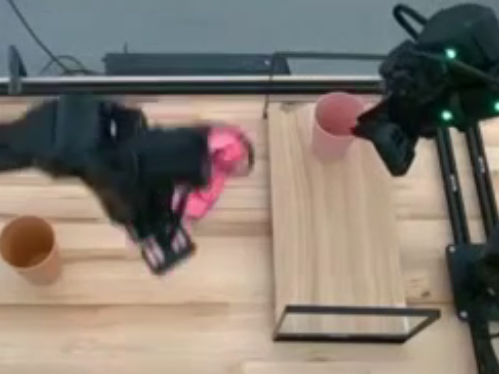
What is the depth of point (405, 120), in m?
0.766
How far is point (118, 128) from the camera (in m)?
0.620
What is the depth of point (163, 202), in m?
0.723
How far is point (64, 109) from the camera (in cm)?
57.8
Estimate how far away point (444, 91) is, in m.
0.711
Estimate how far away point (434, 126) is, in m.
0.745
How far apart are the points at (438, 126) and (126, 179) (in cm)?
37.4
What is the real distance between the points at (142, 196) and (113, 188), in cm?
5.6
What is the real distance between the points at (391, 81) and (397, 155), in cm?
8.4
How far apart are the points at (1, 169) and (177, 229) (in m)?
0.197
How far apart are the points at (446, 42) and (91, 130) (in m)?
0.360
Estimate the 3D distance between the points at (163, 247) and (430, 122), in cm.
33.3
